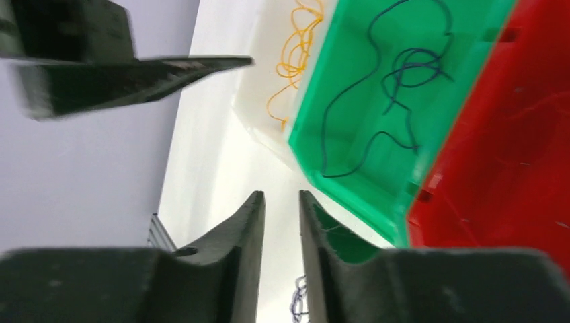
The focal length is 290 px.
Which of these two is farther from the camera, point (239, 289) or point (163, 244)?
point (163, 244)

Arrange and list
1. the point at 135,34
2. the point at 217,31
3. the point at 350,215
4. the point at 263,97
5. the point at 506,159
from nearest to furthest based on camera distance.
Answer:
the point at 506,159 → the point at 350,215 → the point at 263,97 → the point at 217,31 → the point at 135,34

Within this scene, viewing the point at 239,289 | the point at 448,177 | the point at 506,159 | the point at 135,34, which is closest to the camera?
the point at 239,289

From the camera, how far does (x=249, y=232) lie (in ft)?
0.307

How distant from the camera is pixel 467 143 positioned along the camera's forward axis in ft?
0.506

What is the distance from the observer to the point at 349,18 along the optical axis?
0.225 m

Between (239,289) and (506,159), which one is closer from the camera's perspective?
(239,289)

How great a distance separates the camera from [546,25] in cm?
13.9

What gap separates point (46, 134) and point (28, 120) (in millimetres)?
36

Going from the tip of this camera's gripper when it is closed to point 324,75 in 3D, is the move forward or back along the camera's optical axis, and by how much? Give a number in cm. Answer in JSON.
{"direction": "forward", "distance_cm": 8.6}

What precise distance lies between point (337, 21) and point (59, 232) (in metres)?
0.751

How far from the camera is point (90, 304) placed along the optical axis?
0.031 meters

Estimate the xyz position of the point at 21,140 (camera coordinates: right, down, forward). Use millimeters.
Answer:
(-515, -44, 567)

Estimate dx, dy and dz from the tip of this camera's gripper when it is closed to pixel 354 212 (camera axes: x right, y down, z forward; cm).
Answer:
(6.3, 2.6, 10.0)

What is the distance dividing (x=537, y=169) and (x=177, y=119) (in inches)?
25.61

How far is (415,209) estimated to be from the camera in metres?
0.167

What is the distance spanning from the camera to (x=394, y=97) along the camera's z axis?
0.261m

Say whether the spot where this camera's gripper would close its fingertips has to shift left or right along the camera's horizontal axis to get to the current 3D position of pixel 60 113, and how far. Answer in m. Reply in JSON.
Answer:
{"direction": "left", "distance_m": 0.087}

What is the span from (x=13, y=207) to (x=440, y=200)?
77.7 centimetres

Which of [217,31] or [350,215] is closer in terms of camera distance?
[350,215]

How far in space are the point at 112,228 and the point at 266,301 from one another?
1.740 feet

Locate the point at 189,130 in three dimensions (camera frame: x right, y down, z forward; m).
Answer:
(-0.201, -0.070, 0.624)

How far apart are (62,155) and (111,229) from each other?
21.6 centimetres

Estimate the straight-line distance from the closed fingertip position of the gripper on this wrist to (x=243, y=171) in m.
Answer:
0.307

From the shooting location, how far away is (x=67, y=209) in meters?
0.652

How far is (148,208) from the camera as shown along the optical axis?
763 millimetres

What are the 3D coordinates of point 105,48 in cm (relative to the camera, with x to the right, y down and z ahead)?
(-10.0, -6.3, 16.1)
